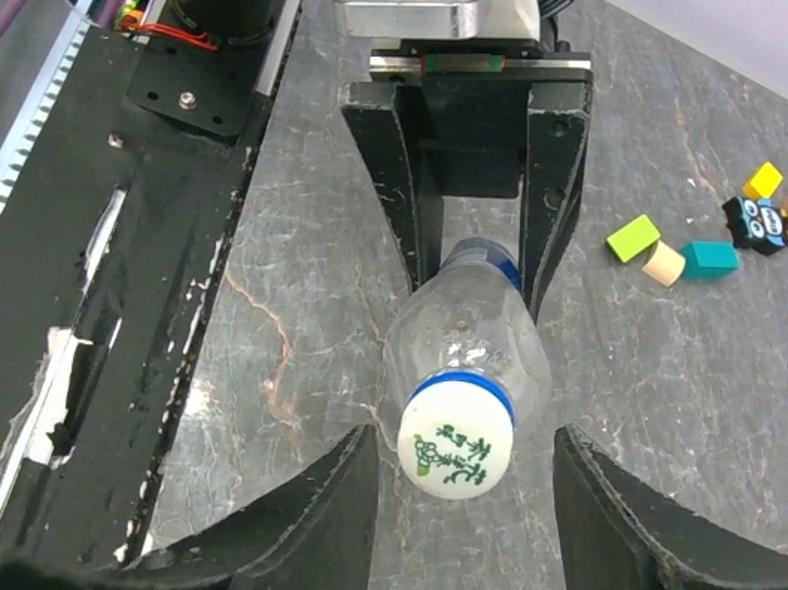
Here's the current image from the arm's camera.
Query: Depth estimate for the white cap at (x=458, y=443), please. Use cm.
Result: 17
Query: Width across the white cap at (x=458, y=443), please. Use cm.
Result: 3
